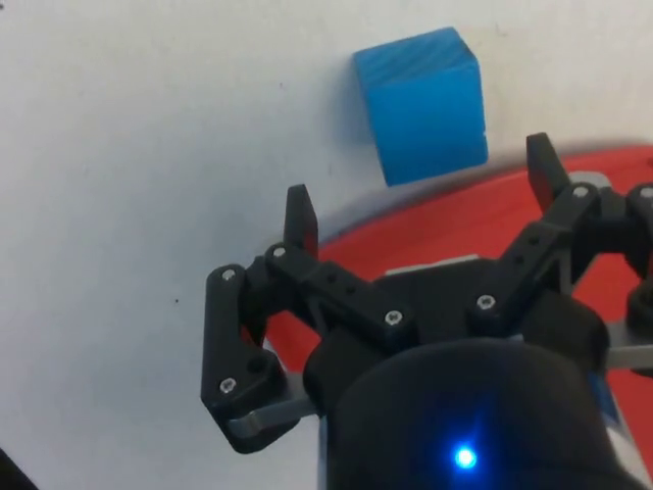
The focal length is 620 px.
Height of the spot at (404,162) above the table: 0.050 metres
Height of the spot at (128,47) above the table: 0.000 metres
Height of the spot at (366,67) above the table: 0.025 metres
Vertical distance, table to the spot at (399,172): 0.050 metres
